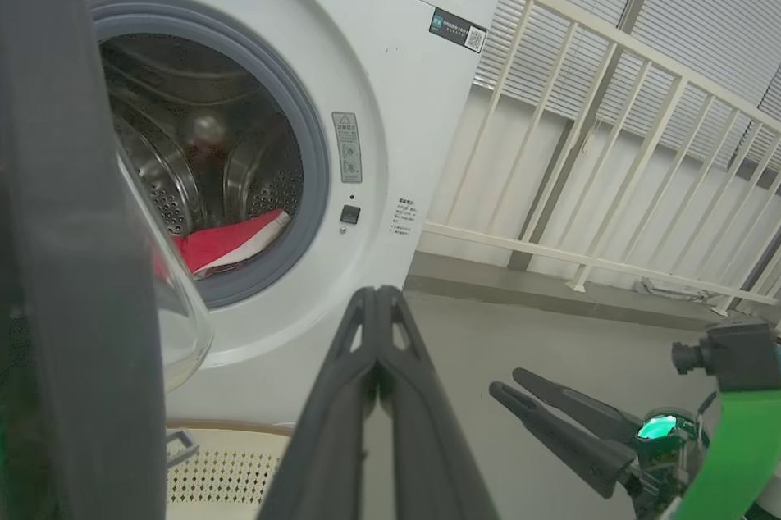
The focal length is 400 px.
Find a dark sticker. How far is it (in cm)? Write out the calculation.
Location: (457, 29)
Opposite edges: (432, 19), (483, 41)
Size in pixels = sqrt((483 - 432)^2 + (41 - 19)^2) = 56 px
True size: about 6.2 cm
Distance = focal length * true size / size in pixels = 400 * 6.2 / 56 = 44.3 cm
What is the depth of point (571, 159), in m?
1.58
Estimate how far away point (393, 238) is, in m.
0.50
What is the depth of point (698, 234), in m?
1.91
